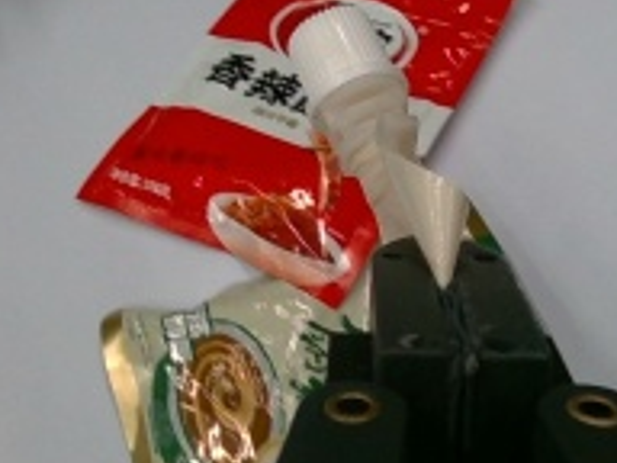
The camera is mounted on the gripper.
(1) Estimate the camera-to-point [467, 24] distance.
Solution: 15.3 inches
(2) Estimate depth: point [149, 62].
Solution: 16.3 inches
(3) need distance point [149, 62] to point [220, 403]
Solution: 8.6 inches
